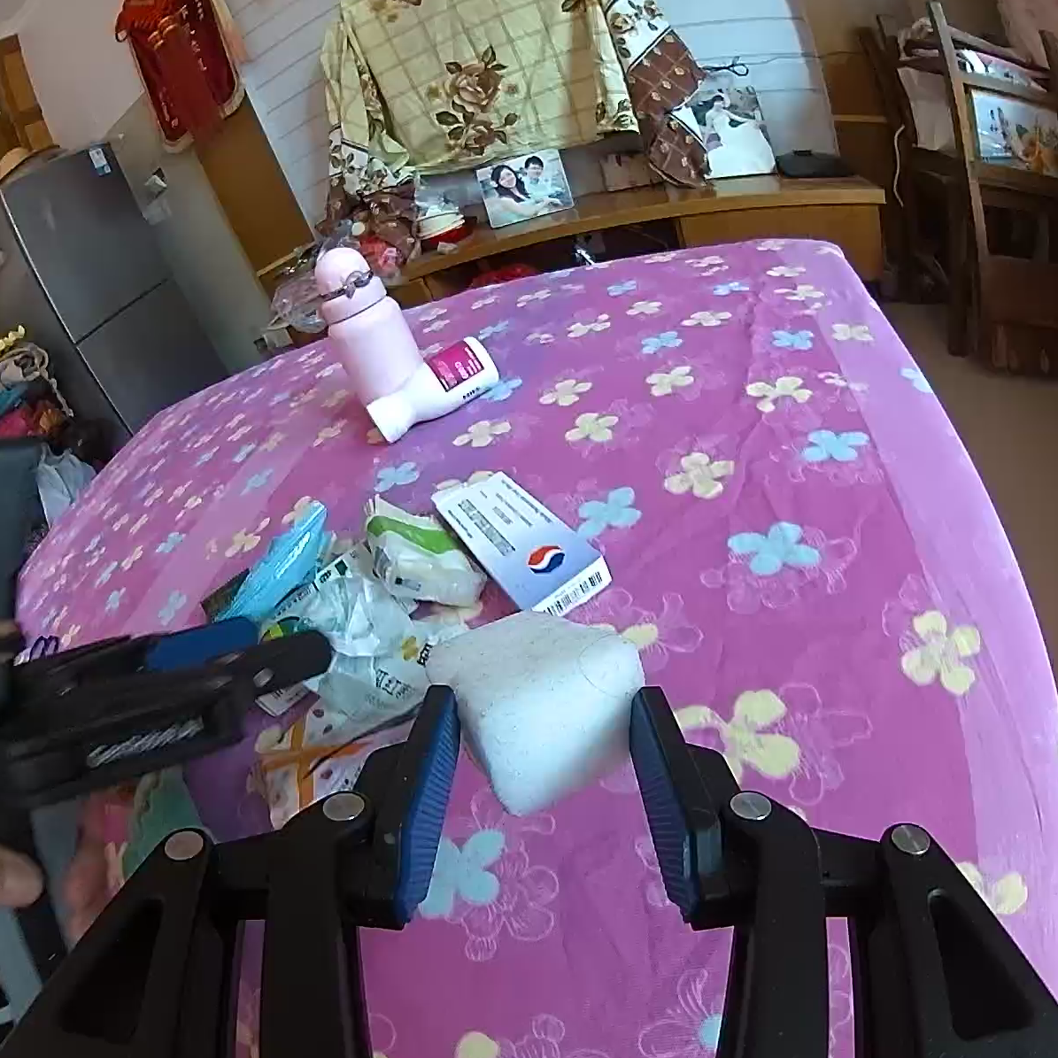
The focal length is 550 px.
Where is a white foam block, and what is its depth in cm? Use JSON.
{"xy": [538, 697], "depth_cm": 11.0}
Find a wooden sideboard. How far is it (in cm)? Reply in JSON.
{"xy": [706, 205], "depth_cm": 106.6}
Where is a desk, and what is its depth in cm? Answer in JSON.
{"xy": [838, 503], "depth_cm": 25.0}
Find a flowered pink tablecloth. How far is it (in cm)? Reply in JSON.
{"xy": [795, 467], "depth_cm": 27.8}
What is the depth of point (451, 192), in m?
1.364
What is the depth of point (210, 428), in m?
0.747
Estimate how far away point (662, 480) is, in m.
0.305
